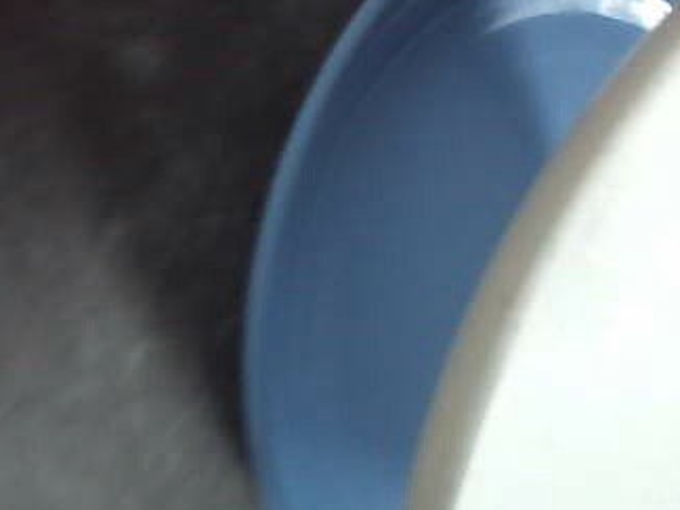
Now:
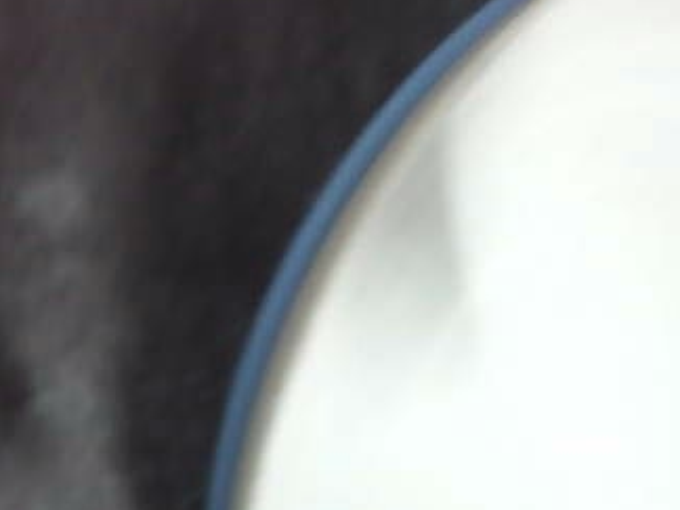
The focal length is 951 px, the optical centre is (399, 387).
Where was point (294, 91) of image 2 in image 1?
out of view
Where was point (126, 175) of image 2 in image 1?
[194, 44]
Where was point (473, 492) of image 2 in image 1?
hidden
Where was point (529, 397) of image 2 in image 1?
hidden
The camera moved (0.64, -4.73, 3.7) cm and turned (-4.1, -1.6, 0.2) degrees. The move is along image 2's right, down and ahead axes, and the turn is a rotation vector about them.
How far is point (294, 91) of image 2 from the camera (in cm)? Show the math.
In image 1: out of view, so can't triangulate
Depth by eye: about 15.1 cm
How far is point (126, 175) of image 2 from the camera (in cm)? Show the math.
In image 1: (194, 44)
Lens distortion: small
Without the rotation = (194, 44) rotated by (4.1, 1.6, -0.2) degrees = (215, -32)
Parallax in y = -32 - 175 = -207 px
Pixels from centre = -32 - 387 = -419 px
Depth = (focal length * move down - pixels from centre * move ahead) / parallax = (951 * (-4.73) - (-419) * 3.7) / (-207) = (-4498.23 - (-1550.3)) / (-207) = -2947.93 / (-207) = 14.2 cm
